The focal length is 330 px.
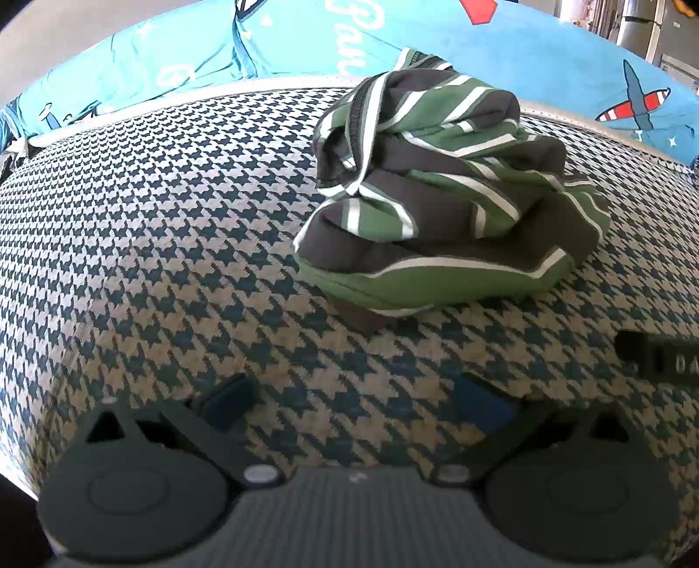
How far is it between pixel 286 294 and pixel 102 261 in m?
0.173

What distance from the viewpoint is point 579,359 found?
0.156 metres

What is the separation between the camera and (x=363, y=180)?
17.5cm

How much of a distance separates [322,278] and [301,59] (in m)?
0.392

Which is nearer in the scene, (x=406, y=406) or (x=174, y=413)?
(x=174, y=413)

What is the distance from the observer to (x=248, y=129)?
304 millimetres

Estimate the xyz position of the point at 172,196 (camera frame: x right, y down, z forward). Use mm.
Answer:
(-166, -94, 248)

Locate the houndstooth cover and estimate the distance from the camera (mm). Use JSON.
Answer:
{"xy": [153, 227], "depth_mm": 226}

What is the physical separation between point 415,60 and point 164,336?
0.297 metres

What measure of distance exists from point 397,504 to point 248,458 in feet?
0.113

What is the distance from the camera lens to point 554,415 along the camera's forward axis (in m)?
0.078

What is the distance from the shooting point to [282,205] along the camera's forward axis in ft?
0.772

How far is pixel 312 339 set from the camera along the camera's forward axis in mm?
167

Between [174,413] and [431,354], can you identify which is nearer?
[174,413]

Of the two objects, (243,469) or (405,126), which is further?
(405,126)

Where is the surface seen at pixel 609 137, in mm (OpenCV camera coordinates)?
(391, -255, 341)

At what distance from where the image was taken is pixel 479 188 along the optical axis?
172 mm

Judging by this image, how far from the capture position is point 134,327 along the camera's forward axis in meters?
0.170
